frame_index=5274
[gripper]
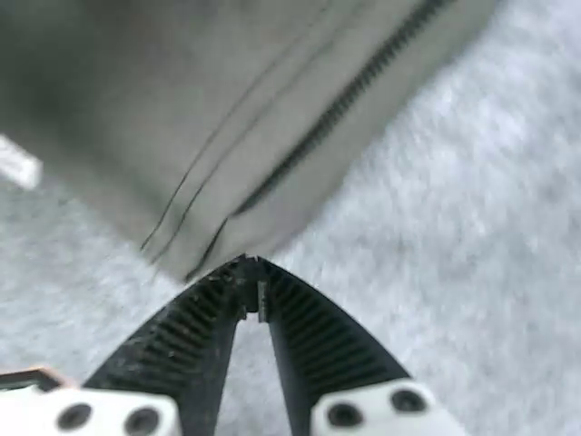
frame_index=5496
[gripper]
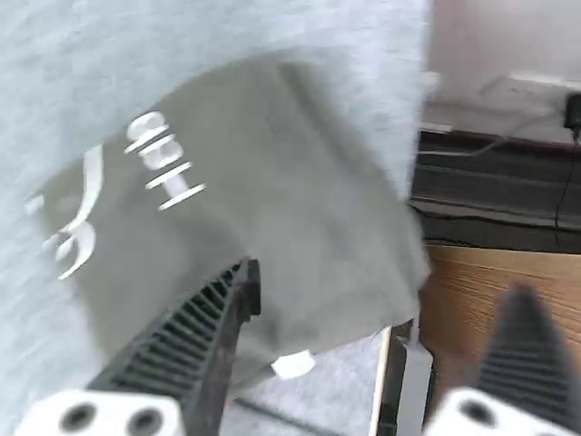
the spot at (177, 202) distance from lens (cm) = 22.7
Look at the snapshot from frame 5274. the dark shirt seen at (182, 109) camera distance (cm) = 14.8
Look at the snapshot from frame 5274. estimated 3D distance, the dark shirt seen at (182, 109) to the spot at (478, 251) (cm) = 12.9
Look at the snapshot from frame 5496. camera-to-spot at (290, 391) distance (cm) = 23.8
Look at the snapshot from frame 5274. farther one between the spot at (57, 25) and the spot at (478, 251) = spot at (478, 251)
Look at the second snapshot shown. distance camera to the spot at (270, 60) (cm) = 22.5
